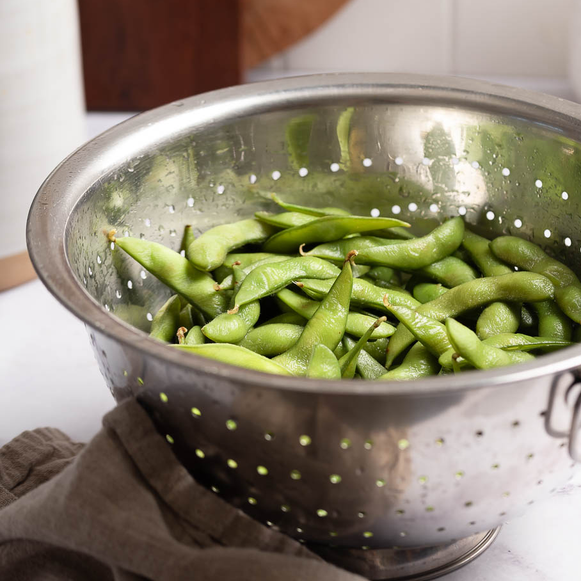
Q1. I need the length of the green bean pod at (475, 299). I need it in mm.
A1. 62

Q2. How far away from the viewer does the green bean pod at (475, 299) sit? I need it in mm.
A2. 501

